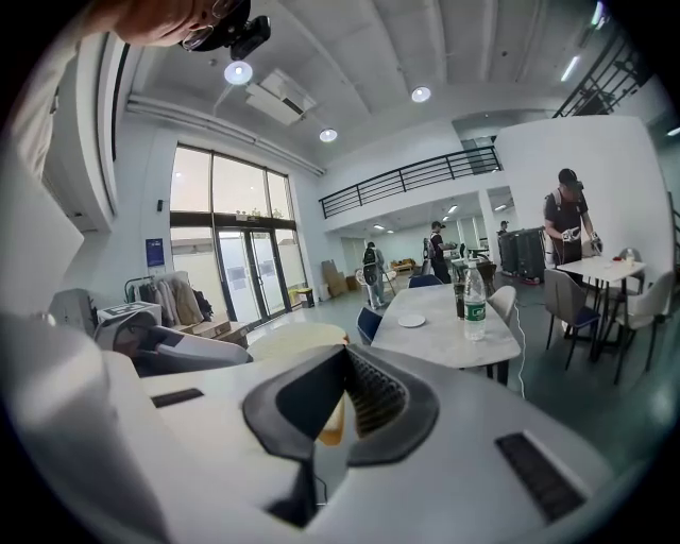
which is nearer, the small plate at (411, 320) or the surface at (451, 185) The small plate at (411, 320)
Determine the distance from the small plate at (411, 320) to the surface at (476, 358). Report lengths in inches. 18.0 in
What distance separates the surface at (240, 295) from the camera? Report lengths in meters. 3.272 m
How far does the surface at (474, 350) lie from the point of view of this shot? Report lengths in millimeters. 490 mm
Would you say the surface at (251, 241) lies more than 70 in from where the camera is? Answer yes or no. Yes
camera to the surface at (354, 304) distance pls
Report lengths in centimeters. 422.2 cm
